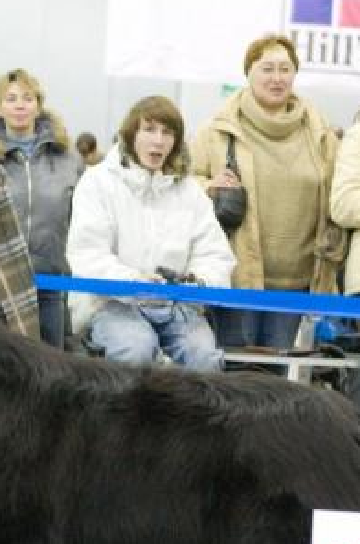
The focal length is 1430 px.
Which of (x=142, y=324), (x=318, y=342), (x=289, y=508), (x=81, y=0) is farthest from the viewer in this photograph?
(x=81, y=0)

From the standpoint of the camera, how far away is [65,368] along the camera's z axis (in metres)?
3.21

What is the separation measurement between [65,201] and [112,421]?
10.1 ft

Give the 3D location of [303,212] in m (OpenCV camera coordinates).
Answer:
(0.49, -0.23, 5.68)

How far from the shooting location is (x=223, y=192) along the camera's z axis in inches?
223

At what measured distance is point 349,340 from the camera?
673 cm

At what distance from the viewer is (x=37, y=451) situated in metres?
3.13

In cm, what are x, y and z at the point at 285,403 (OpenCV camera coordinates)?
(23, 29, 314)

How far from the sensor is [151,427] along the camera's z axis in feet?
10.3

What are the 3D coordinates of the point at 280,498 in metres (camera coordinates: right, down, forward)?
(0.21, 0.49, 3.06)

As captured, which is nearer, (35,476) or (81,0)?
(35,476)

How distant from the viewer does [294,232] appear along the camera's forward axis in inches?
224

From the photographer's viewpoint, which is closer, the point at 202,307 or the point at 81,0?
the point at 202,307

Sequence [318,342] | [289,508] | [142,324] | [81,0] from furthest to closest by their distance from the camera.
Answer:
[81,0], [318,342], [142,324], [289,508]

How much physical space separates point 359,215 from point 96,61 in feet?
17.3

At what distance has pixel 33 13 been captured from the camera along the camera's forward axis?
10364 millimetres

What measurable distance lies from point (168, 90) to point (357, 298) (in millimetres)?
5739

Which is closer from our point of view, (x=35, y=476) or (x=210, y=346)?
(x=35, y=476)

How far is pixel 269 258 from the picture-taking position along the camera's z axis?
18.7 feet

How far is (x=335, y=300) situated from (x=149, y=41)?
208cm

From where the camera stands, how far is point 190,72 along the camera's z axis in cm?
630

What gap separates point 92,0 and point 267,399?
7.57 metres

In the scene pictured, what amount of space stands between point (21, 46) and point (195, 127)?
4.64 ft
